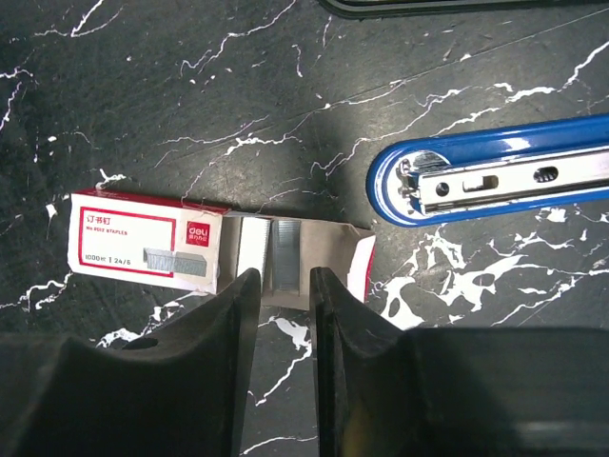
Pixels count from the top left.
Q: How far away does the surface at (248, 192) sit from the point where this was shot?
A: 0.171 meters
Q: Along the viewing direction, how far away is the surface at (515, 311)?
A: 0.174 meters
Q: Which is nearest the camera out of the surface at (446, 42) and the surface at (22, 248)?
A: The surface at (446, 42)
Q: Need depth of the surface at (264, 33) from the camera.
A: 0.155 meters
Q: How far do you reckon the surface at (264, 33) is from the surface at (515, 311)?
A: 0.168 meters
